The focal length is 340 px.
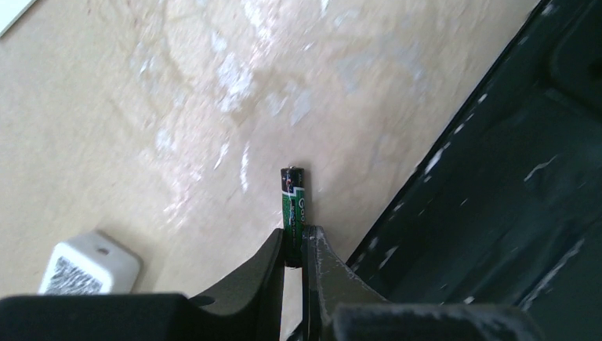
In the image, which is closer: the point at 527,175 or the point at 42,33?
the point at 527,175

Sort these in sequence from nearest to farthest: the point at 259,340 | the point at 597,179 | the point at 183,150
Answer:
the point at 259,340 → the point at 597,179 → the point at 183,150

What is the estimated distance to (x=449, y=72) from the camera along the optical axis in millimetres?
129

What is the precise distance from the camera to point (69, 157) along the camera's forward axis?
182 millimetres

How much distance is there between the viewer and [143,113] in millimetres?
167

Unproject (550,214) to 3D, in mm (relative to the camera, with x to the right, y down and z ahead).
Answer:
(94, 17, 121)

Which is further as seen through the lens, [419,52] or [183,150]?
[183,150]

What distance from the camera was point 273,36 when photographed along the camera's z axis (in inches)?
5.74

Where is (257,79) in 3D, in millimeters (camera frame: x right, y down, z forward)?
(-19, -40, 150)

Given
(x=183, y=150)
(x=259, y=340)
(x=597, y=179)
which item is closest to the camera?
(x=259, y=340)

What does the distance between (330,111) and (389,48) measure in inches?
1.37

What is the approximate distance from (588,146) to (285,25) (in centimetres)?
12.6

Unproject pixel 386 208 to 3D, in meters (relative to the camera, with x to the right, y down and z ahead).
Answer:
(0.037, 0.016, 0.142)

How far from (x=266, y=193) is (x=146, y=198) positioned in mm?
64

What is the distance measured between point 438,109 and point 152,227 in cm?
14.7

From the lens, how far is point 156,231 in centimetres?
17.3

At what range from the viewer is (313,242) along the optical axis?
125 millimetres

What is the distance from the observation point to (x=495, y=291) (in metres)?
0.129

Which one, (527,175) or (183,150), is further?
(183,150)

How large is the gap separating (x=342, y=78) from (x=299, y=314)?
10.9 centimetres

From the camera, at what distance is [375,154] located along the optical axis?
5.54 inches

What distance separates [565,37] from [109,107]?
19.8 cm

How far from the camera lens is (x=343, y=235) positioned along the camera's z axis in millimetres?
148
